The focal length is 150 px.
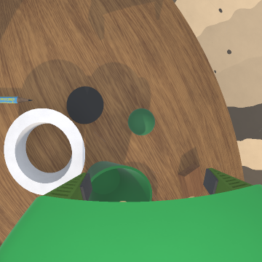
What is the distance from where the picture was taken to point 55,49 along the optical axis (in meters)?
0.205

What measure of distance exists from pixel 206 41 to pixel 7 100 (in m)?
0.585

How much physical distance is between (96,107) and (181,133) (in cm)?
17.5

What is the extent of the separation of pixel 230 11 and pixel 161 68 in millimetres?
334

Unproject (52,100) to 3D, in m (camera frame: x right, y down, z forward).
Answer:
(-0.120, -0.047, 0.209)

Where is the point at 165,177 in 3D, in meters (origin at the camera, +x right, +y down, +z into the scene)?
(0.065, 0.090, 0.284)

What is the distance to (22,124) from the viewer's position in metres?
0.153

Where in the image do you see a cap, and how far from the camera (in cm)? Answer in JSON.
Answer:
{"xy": [84, 105], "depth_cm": 21.6}

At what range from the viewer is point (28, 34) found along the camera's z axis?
18.4cm

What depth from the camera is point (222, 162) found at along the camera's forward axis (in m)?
0.354

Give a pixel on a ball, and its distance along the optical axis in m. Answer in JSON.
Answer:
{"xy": [141, 121], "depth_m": 0.218}

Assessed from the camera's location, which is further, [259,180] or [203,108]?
[259,180]

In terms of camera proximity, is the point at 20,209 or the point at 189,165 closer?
the point at 20,209

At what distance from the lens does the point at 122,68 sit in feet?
0.816

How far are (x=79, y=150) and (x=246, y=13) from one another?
1.742ft

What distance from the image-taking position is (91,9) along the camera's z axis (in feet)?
0.726

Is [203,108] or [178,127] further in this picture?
[203,108]

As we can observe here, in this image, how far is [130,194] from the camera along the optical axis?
211 mm

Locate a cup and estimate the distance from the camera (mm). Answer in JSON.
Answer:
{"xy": [118, 183], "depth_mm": 245}

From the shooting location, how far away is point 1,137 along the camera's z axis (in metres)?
0.178
